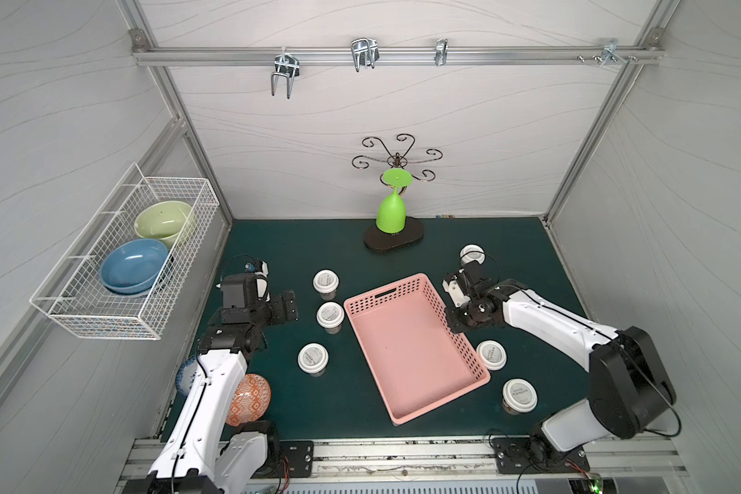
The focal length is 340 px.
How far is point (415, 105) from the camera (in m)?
0.94
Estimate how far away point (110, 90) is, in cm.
73.2
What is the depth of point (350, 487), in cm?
71.9
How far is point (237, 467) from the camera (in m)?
0.54
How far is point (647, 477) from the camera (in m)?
0.74
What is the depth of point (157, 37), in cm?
81.7
